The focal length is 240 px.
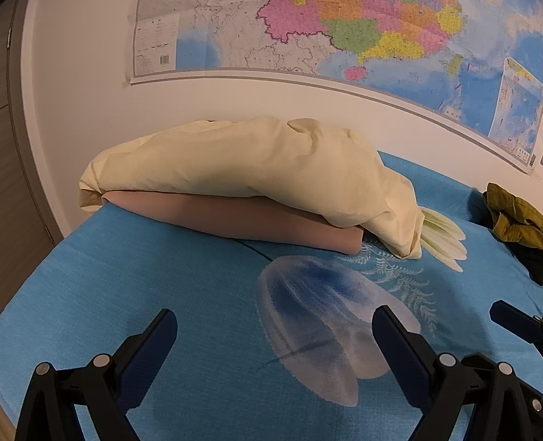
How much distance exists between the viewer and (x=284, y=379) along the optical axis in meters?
0.133

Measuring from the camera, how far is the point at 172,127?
1.583ft

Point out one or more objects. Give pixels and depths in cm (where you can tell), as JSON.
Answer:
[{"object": "pale yellow garment", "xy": [256, 168], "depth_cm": 20.5}, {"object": "blue bed sheet", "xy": [194, 285], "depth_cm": 18.7}, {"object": "tan garment", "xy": [240, 219], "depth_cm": 22.2}, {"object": "white wall", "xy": [76, 101]}, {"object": "olive-green garment", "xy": [527, 223]}]

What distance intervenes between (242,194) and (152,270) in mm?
105

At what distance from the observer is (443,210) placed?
0.370 m

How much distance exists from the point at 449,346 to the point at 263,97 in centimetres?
45.0

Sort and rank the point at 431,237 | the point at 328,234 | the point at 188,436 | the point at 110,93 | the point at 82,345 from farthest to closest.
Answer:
the point at 110,93 → the point at 431,237 → the point at 328,234 → the point at 82,345 → the point at 188,436

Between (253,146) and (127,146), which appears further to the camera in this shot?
(127,146)

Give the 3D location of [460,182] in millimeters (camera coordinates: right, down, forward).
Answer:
(357, -81, 352)

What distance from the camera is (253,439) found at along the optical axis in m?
0.099

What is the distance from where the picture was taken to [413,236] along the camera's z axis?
22.4 centimetres

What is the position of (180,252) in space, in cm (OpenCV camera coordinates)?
(-8.6, 2.9, 21.4)

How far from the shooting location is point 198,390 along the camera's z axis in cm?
12.1

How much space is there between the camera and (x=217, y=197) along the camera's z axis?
0.223 m

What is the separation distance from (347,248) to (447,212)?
30.5 centimetres

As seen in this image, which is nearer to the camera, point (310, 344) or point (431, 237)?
point (310, 344)

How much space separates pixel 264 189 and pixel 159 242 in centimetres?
11.7

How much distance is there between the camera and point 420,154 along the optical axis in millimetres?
361
